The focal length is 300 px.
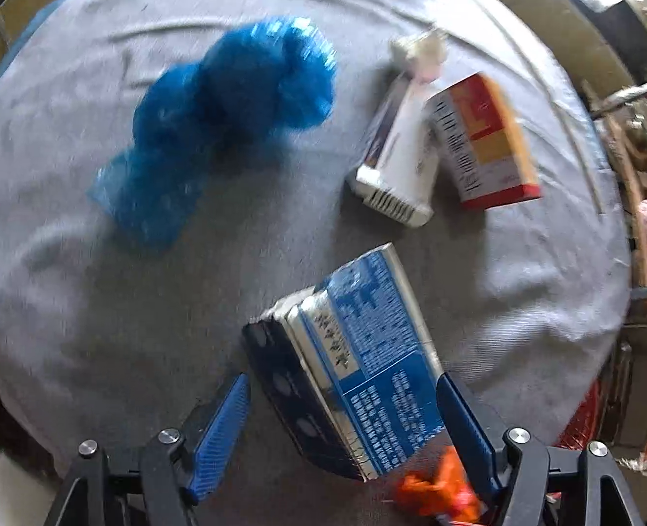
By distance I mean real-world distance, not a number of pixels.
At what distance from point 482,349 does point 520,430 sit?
0.11 meters

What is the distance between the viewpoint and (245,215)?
0.474ft

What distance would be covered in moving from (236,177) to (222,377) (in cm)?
9.9

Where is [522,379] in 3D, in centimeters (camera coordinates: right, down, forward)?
(14.5, 8.1, 17.2)

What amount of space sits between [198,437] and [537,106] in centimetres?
43.3

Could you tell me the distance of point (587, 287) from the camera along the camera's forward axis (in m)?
0.22

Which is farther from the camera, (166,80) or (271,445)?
(271,445)

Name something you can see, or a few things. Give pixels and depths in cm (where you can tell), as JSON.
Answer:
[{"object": "round grey-clothed table", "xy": [96, 303], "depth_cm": 11.5}, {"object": "blue plastic bag", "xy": [225, 116]}, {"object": "flattened box", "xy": [356, 366], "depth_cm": 10.2}]

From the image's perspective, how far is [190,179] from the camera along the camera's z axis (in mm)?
130

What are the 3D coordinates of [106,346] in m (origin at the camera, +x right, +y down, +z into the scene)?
(-0.105, 0.036, 0.112)

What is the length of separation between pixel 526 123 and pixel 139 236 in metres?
0.35

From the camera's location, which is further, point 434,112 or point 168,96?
point 434,112

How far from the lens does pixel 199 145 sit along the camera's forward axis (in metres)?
0.12

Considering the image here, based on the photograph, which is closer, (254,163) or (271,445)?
(271,445)

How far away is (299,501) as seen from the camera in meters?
0.12

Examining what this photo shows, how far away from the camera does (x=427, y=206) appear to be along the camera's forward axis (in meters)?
0.16

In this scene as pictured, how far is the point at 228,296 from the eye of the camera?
0.14 m

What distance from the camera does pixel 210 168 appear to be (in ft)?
0.47
